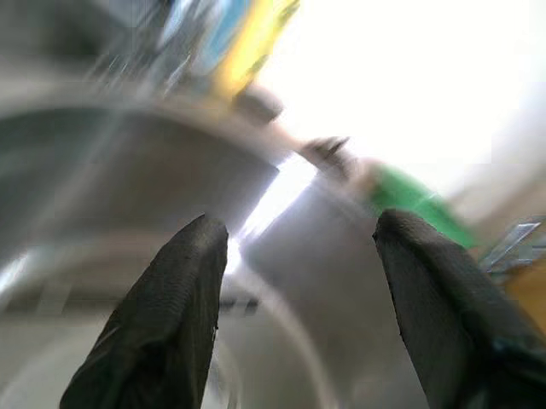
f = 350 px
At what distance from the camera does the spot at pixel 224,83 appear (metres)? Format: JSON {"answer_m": 0.446}
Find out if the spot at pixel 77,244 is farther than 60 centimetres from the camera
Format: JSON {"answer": false}
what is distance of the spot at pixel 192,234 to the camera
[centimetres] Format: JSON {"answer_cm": 8.4}
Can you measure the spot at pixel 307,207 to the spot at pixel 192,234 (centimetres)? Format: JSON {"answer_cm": 31.5}
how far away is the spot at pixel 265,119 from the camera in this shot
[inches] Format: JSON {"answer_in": 18.4}
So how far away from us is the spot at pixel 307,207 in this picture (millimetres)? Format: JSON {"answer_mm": 393}
